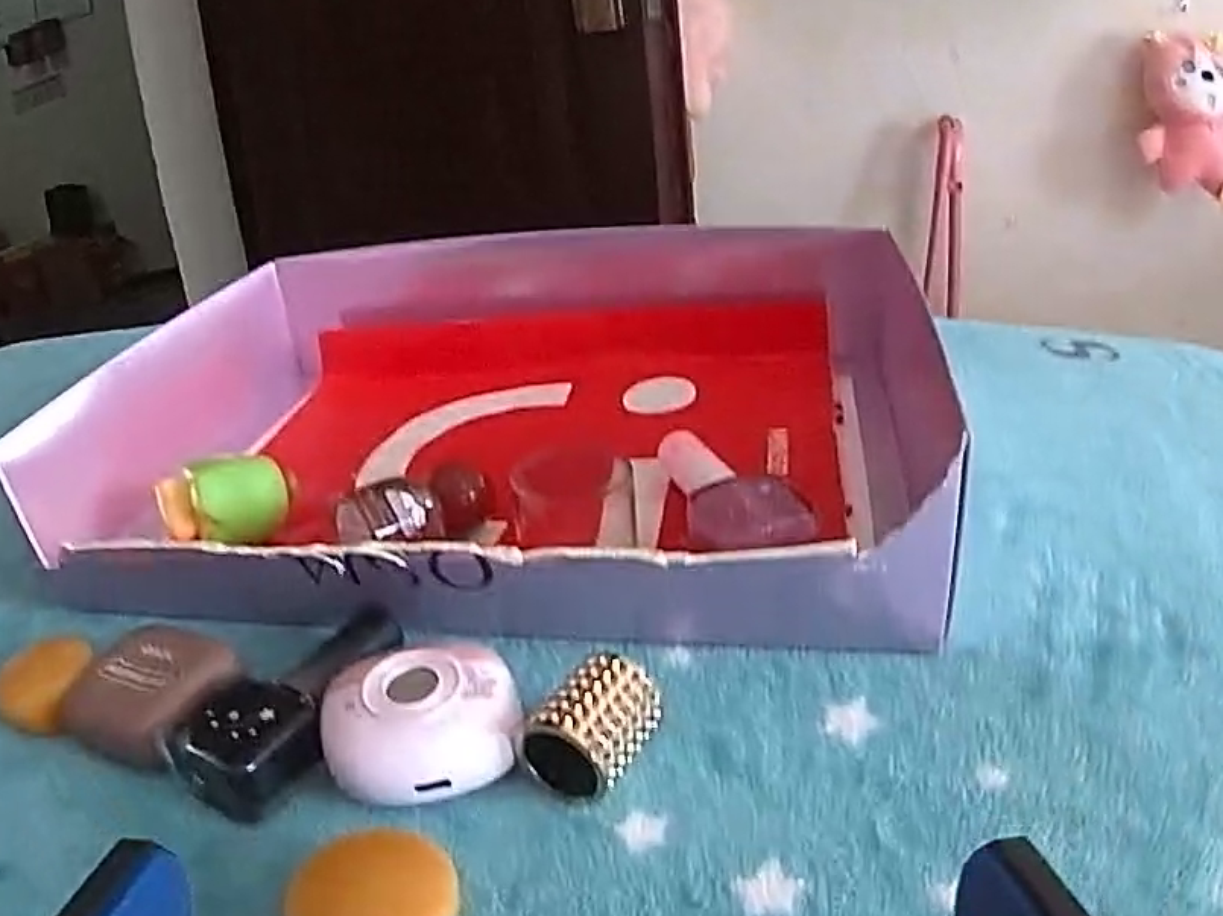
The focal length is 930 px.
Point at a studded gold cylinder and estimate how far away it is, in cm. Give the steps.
Position in the image: (596, 722)
Edges: (540, 782), (646, 673)
Span in pixels = sqrt((646 - 540)^2 + (782 - 673)^2) = 152 px
Real span ≈ 3.6 cm
Depth = focal length * real span / span in pixels = 930 * 3.6 / 152 = 22.0 cm
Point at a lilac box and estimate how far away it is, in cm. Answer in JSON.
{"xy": [216, 379], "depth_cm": 41.0}
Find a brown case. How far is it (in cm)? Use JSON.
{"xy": [123, 708], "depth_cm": 23.8}
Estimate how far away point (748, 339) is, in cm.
41.1
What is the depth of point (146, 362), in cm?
36.1
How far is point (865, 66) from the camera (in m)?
1.099
